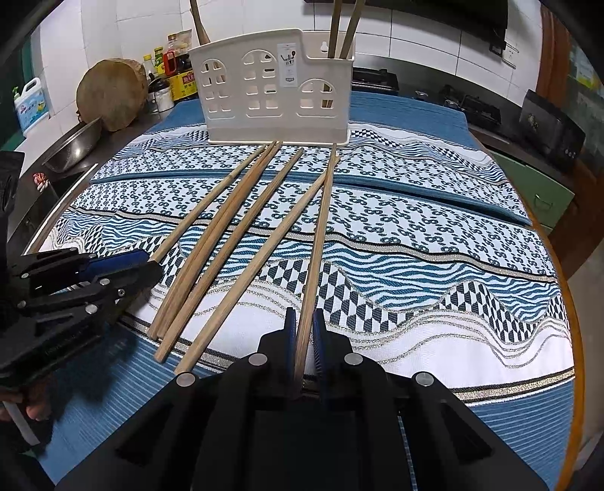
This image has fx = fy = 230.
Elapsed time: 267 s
[request] Report the depth value at the point located at x=471, y=106. [centimetres] Answer in JSON.
[reply] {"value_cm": 53.7}
[request] Please estimate how far the spot at pixel x=345, y=330 lies from the point located at x=471, y=106. [centimetres] Answer in JSON.
[reply] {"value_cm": 93.7}
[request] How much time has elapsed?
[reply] 267 seconds
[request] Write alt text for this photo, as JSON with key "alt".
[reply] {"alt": "Black grippers near wooden sticks on a blue and white patterned tablecloth, with a white plastic basket behind them."}
[request] Which is closer to the camera if you compare the spot at pixel x=311, y=220 and the spot at pixel x=170, y=290? Answer in JSON.
[reply] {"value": "spot at pixel x=170, y=290"}
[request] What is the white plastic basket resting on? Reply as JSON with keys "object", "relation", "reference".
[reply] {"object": "white plastic basket", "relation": "on", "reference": "patterned tablecloth"}
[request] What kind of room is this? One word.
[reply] Kitchen
[request] I'd like the distance from the camera to the spot at pixel x=470, y=179. [centimetres] Answer in JSON.
[reply] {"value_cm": 21.1}
